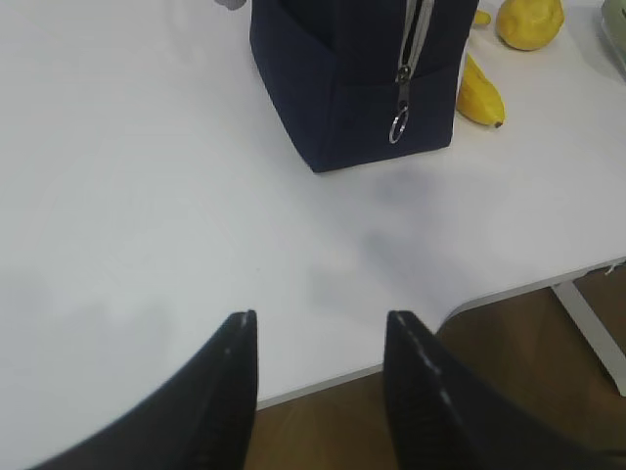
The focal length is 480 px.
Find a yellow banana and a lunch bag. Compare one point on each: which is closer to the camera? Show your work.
Yellow banana: at (483, 19), depth ~ 56.2 cm
Lunch bag: at (359, 73), depth ~ 36.1 cm
Compare the depths: 36.1 < 56.2
Closer to the camera: lunch bag
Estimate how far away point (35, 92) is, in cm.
47.8
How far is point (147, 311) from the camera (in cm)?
34.4
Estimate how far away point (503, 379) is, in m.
1.029
